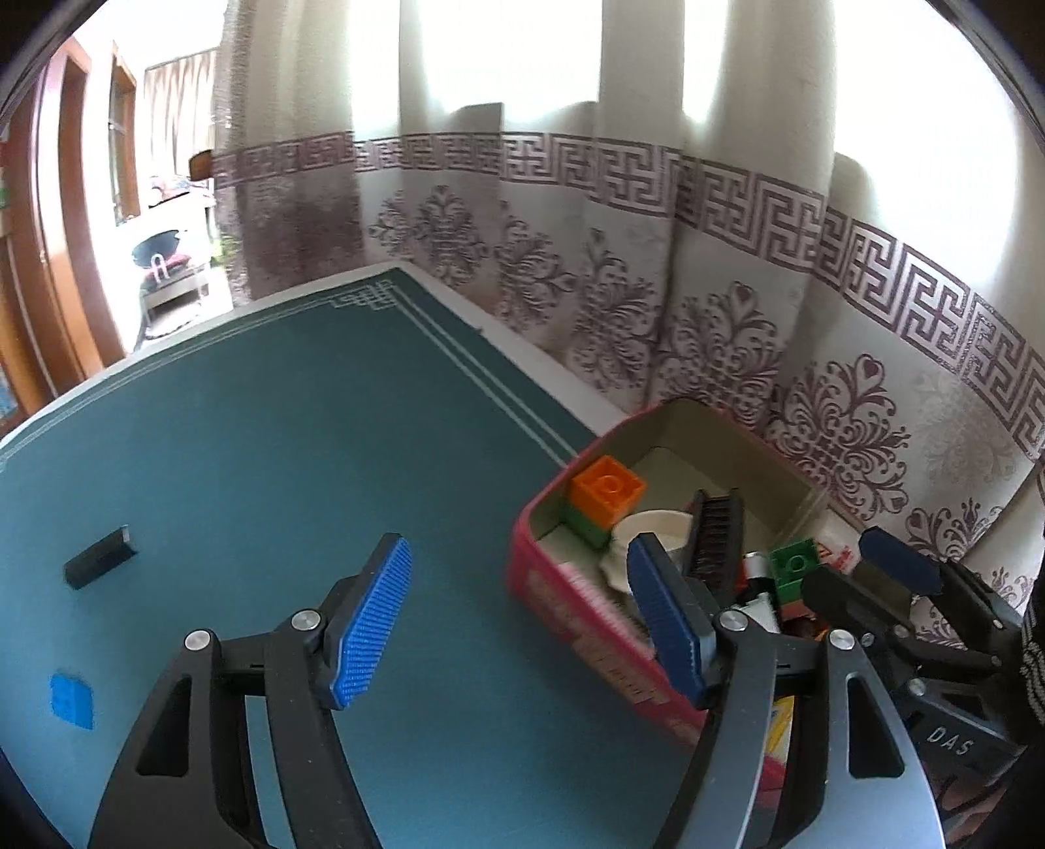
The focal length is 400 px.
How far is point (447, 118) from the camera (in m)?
0.344
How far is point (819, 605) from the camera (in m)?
0.112
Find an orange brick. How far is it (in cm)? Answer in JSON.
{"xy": [605, 487], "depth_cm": 23.0}
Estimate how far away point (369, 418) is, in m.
0.307
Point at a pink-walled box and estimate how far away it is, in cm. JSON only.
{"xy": [575, 621], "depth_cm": 17.2}
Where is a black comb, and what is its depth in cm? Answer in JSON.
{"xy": [716, 536], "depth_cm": 17.5}
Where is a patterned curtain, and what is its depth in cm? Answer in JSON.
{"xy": [719, 294], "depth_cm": 22.0}
